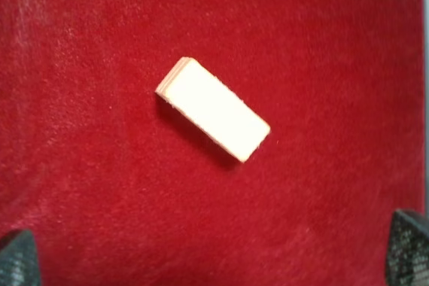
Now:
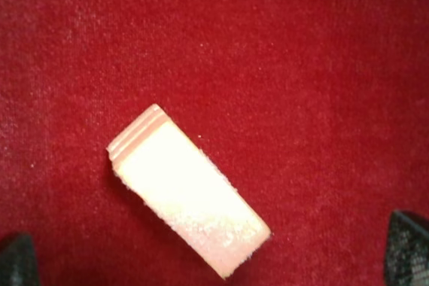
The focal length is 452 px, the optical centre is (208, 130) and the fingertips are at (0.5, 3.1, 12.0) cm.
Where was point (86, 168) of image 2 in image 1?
[143, 106]
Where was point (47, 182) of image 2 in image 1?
[121, 117]
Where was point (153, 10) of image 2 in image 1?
out of view
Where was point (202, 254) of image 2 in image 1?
[225, 145]
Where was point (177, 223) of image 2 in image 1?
[207, 126]
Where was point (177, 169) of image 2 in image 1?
[202, 90]
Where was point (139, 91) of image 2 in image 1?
[171, 50]
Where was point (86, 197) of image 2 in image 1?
[146, 126]
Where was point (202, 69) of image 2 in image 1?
[210, 30]
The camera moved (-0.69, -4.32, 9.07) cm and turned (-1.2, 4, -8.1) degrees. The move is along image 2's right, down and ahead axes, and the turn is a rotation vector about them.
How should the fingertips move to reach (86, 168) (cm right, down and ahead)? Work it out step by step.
In image 1: (143, 106)
Lens distortion: small
Without the rotation = (143, 106) rotated by (1.2, -4, 8.1) degrees = (115, 85)
Parallax in y = 85 − 168 = -83 px
Pixels from centre = 85 − 130 = -45 px
Depth = (focal length × move down − pixels from centre × move ahead) ÷ parallax = (452 × (-4.32) − (-45) × 9.07) ÷ (-83) = (-1952.64 − (-408.15)) ÷ (-83) = -1544.49 ÷ (-83) = 18.6 cm
Right of the camera = (x − centre x) × depth ÷ focal length = (86 − 208) × 18.6 ÷ 452 = -5.0 cm
Down from the camera = (y − centre y) × depth ÷ focal length = (168 − 130) × 18.6 ÷ 452 = 1.6 cm
From the fingertips = (right, down, depth) − fingertips = (-5.0, 1.6, 18.6) − (0.5, 3.1, 12.0) = (-5.5, -1.5, 6.6) cm
Between the fingers? no
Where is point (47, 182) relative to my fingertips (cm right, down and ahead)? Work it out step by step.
In image 1: (121, 117)
Lens distortion: small
Without the rotation = (121, 117) rotated by (1.2, -4, 8.1) degrees = (91, 93)
Parallax in y = 93 − 182 = -89 px
Pixels from centre = 93 − 130 = -37 px
Depth = (focal length × move down − pixels from centre × move ahead) ÷ parallax = (452 × (-4.32) − (-37) × 9.07) ÷ (-89) = (-1952.64 − (-335.59)) ÷ (-89) = -1617.05 ÷ (-89) = 18.2 cm
Right of the camera = (x − centre x) × depth ÷ focal length = (47 − 208) × 18.2 ÷ 452 = -6.5 cm
Down from the camera = (y − centre y) × depth ÷ focal length = (182 − 130) × 18.2 ÷ 452 = 2.1 cm
From the fingertips = (right, down, depth) − fingertips = (-6.5, 2.1, 18.2) − (0.5, 3.1, 12.0) = (-7.0, -1.0, 6.2) cm
Between the fingers? no
